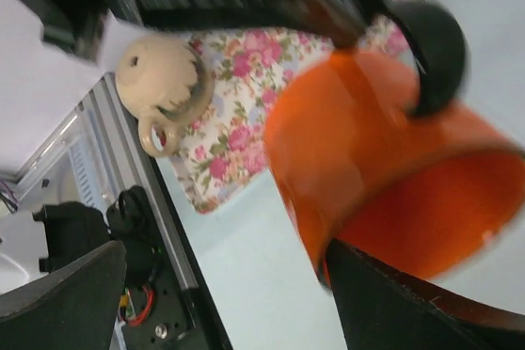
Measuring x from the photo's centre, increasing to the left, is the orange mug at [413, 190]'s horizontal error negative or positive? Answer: Negative.
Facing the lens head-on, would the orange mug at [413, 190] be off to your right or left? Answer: Left.
